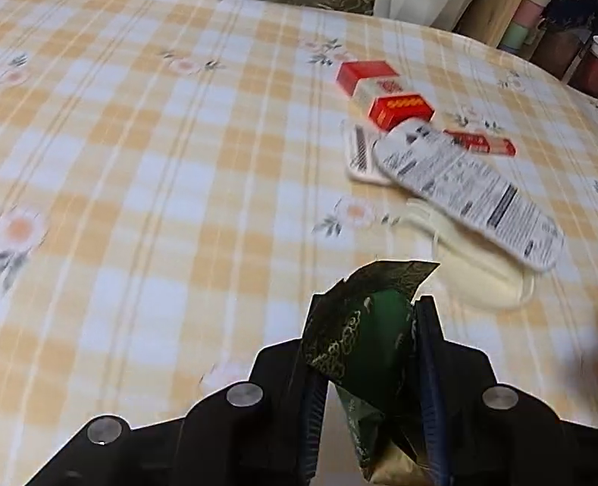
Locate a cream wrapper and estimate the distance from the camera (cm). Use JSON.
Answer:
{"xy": [472, 264], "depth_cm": 33.7}

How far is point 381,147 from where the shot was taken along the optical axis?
0.355 meters

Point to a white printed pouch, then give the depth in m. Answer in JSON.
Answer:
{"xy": [472, 192], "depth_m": 0.347}

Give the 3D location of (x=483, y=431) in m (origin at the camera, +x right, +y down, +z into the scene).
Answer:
(0.030, 0.033, 0.071)

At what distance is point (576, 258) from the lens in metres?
0.369

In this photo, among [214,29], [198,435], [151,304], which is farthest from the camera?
[214,29]

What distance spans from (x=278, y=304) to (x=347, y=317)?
0.183 meters

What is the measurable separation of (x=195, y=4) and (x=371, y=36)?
0.722 feet

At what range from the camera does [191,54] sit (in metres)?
0.422

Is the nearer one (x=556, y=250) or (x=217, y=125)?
(x=556, y=250)

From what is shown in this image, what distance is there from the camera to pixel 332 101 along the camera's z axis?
42.8cm

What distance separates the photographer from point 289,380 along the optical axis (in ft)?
0.292

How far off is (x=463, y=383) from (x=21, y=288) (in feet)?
0.836

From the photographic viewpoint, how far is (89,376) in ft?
0.743

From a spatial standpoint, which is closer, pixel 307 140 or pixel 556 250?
pixel 556 250

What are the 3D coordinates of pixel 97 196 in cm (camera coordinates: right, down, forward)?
(-13.8, -2.8, 29.7)

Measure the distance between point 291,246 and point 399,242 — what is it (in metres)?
0.082

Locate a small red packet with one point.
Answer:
[480, 143]

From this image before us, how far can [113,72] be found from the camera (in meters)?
0.380

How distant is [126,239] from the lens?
11.17 inches

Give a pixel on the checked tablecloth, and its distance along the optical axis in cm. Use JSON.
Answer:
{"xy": [70, 155], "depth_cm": 31.2}
